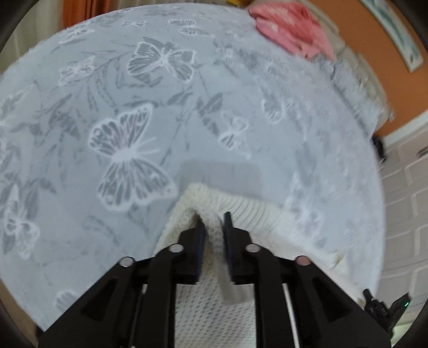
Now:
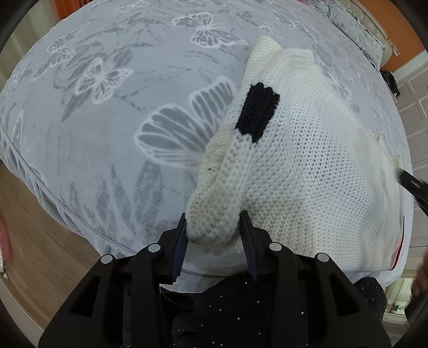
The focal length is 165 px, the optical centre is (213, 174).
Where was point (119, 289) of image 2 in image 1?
on the gripper
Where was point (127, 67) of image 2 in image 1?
[35, 224]
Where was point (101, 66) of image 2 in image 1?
[18, 206]
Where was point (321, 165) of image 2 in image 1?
out of view
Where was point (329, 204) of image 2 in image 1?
out of view
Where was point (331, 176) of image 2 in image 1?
out of view
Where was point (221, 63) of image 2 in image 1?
[121, 245]
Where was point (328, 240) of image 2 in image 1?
out of view
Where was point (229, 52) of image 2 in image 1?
[139, 221]
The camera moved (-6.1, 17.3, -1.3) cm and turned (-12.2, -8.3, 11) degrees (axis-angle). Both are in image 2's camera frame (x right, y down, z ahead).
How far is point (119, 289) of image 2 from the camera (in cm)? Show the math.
In image 1: it moves with the camera, so can't triangulate
Estimated depth ≈ 5.5 cm
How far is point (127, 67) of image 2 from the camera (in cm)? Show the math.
In image 1: (35, 224)
Lens distortion: too large to triangulate
Estimated depth ≈ 13.0 cm
